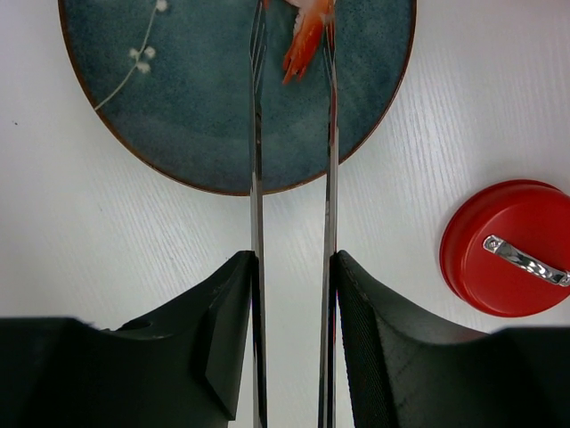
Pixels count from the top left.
So how far away from us is the point at [425, 25] in this picture (centimeters)?
Answer: The point at [425, 25] sits about 22.7 cm away.
Is the dark blue plate @ [196, 107] in excess of 11 cm from the lens? (Y/N)
Answer: Y
How long would a straight line from the dark blue plate @ [196, 107] to the point at [171, 154] be (centimeters)?
Answer: Straight line: 3.6 cm.
What's the depth of the point at [297, 61] in this frame (centimeters)?
Answer: It's 22.1 cm away.
Guess how far the point at [508, 94] is from the lens. (in centimeters)
Answer: Roughly 23.9 cm from the viewpoint.
From the camera, how far is the point at [202, 189] (centimeters)?
Answer: Roughly 23.7 cm from the viewpoint.
